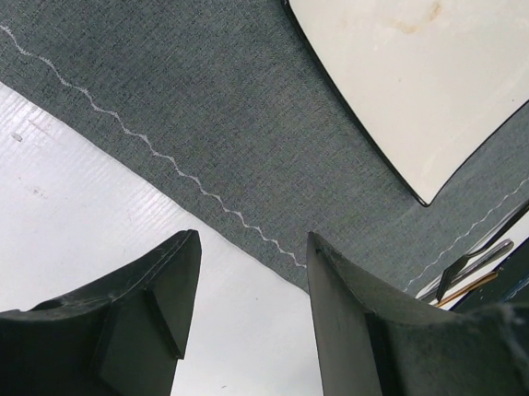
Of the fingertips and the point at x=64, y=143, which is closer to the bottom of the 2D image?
the fingertips
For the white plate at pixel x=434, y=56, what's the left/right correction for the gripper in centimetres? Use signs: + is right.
13.0
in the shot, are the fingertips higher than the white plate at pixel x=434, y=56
no
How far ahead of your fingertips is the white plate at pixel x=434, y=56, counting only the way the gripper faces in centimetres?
17.0
